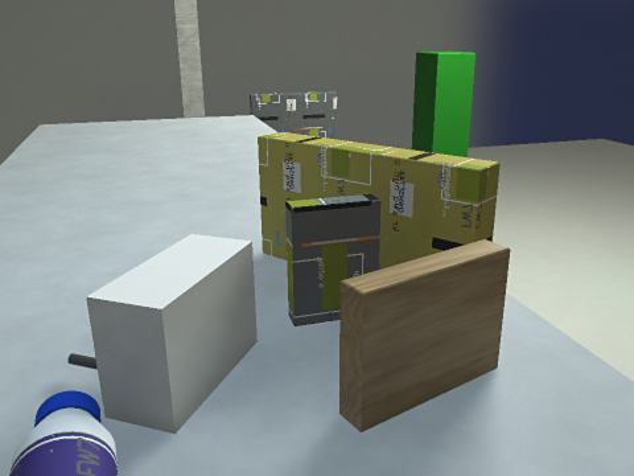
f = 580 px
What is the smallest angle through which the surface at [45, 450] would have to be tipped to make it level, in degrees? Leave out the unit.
11
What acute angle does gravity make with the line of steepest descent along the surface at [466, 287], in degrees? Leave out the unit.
0
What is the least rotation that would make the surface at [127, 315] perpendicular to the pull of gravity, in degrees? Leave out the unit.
90
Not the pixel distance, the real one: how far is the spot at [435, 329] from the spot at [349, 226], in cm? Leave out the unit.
11.5
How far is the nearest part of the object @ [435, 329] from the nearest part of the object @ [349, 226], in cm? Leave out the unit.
8.3
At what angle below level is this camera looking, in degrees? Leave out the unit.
20
